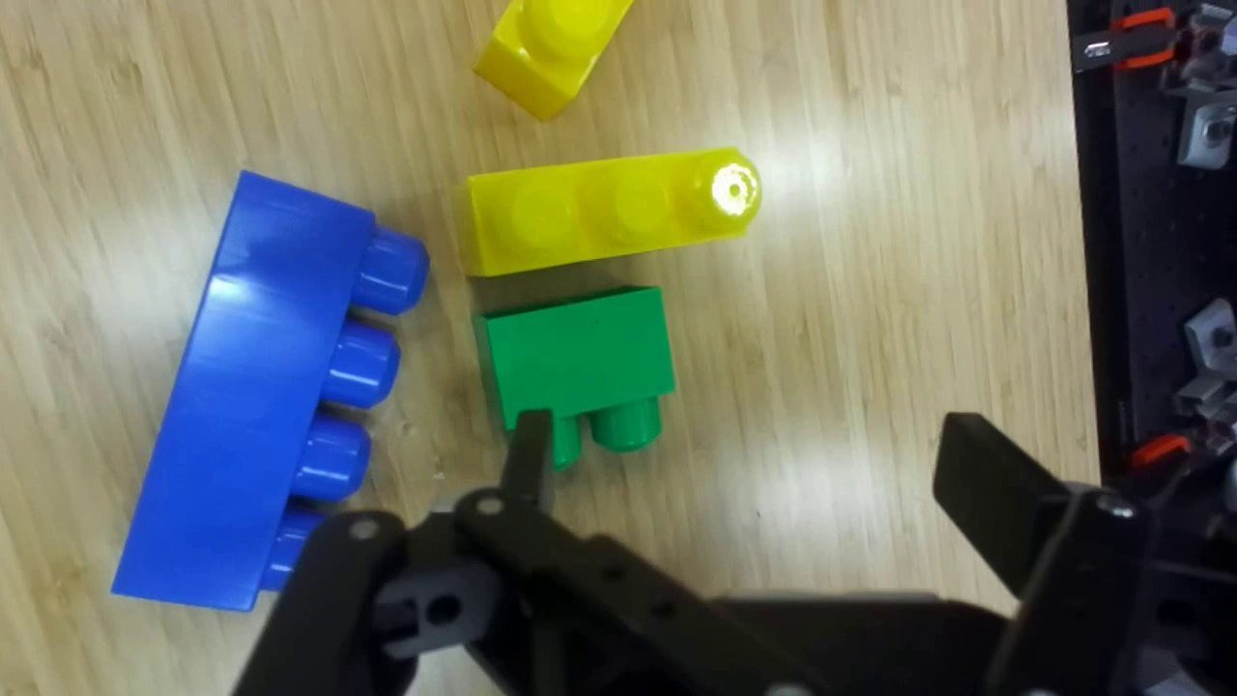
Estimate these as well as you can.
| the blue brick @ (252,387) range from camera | 0.208m |
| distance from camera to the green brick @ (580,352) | 0.235m |
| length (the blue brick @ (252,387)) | 0.127m |
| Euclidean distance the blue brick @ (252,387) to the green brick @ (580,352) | 0.099m |
